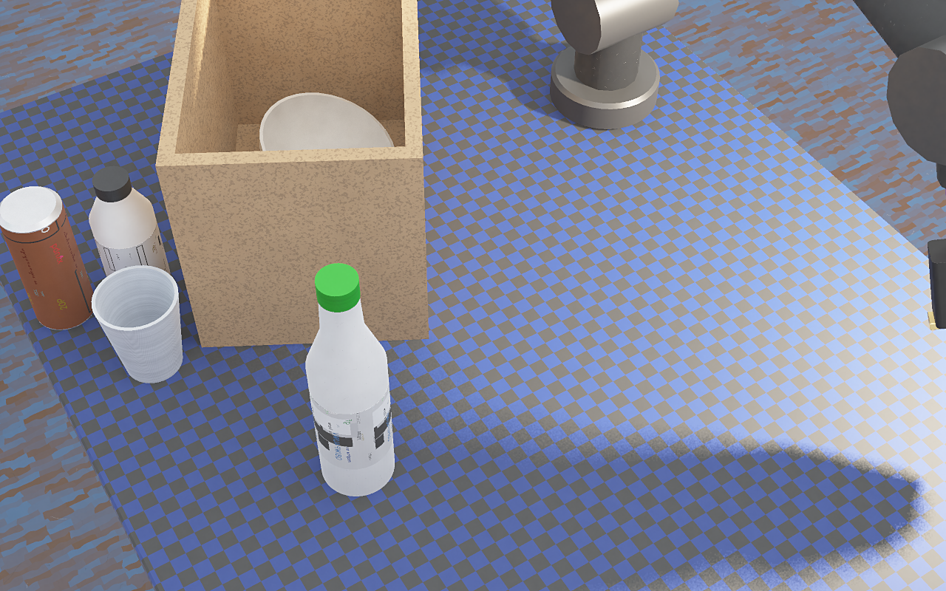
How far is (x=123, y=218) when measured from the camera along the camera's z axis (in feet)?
3.471

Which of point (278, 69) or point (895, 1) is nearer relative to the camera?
point (895, 1)

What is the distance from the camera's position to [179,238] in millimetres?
1005

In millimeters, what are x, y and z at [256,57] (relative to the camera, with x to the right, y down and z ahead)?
(-211, -232, 1231)

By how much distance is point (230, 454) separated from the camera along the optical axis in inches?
40.96

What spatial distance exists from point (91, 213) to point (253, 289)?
0.510 feet

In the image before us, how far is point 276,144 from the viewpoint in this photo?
121.7 centimetres

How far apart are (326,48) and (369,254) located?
0.953ft

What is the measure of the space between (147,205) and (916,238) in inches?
65.09

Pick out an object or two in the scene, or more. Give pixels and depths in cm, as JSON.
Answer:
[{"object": "bottle", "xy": [124, 224], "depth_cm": 106.0}]

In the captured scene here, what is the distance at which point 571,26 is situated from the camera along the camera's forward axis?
4.058ft

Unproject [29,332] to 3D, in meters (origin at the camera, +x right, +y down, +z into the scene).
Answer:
(-0.394, 0.032, 1.122)

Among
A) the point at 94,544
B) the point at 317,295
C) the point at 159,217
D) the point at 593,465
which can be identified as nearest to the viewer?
the point at 317,295

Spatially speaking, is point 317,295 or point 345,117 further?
point 345,117

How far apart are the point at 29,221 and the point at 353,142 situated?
34.2 centimetres

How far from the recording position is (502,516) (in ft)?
3.294

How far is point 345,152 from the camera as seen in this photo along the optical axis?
956mm

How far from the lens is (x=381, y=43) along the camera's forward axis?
122.6 centimetres
